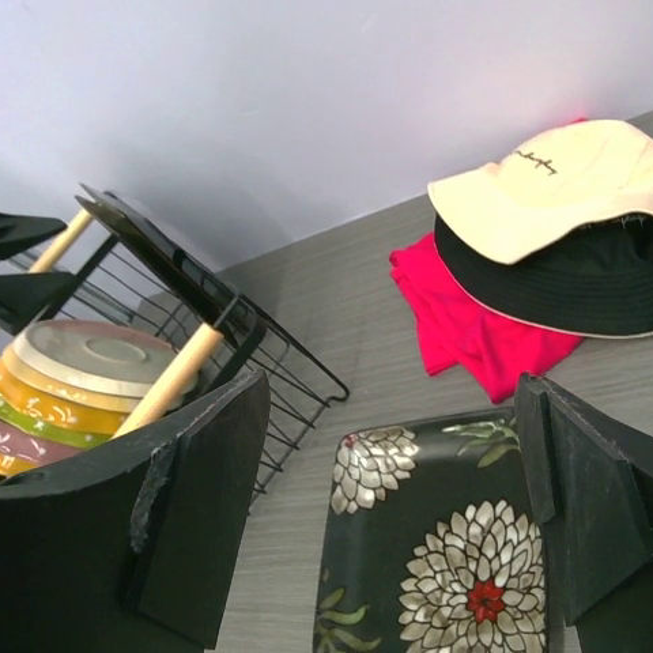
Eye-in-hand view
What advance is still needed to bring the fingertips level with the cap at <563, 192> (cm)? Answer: ~32.1cm
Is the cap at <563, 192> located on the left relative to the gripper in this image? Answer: Nope
